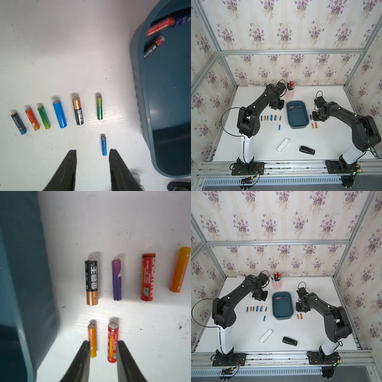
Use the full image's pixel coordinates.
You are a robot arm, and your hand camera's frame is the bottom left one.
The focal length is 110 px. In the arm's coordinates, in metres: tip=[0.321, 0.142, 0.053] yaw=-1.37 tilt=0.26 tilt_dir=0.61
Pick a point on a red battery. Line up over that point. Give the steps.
Red battery: pixel (112, 342)
Going straight down, the gripper lands at: (104, 319)
Error right in the picture ≈ 0.010 m
Error up in the picture ≈ -0.025 m
Picture right, in the arm's axes = (cos(yaw), sin(yaw)) = (cos(-1.37), sin(-1.37)) = (0.199, -0.980)
Picture up, in the arm's axes = (-sin(yaw), cos(yaw)) = (0.980, 0.199)
Move = error right · picture right + error up · picture up = 0.010 · (0.199, -0.980) + (-0.025) · (0.980, 0.199) = (-0.023, -0.015) m
Goal = tip + move = (0.321, 0.142) + (-0.023, -0.015) = (0.298, 0.127) m
Length of the move = √((-0.023)² + (-0.015)²) = 0.027 m
Already lined up (within 0.02 m)? 0.027 ≥ 0.02, so no
